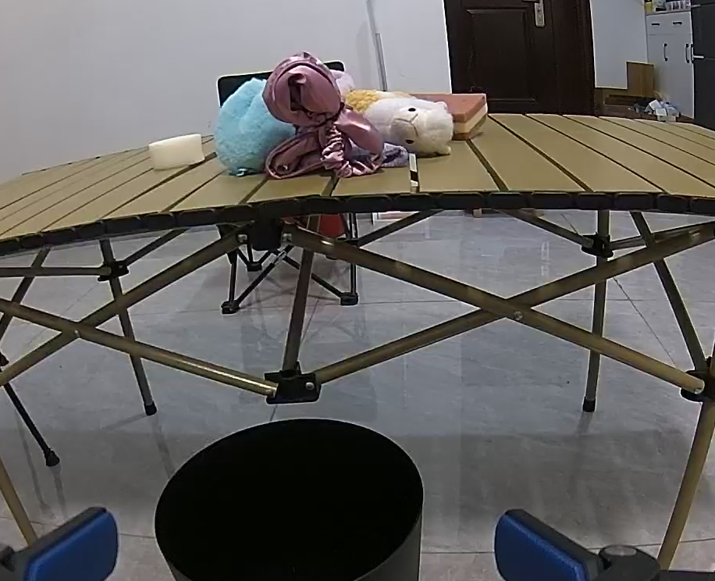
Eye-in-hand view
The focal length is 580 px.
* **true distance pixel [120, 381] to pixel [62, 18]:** 1645mm
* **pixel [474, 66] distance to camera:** 4058mm
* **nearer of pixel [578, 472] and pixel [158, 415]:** pixel [578, 472]
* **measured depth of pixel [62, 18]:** 1946mm
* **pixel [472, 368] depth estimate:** 1144mm
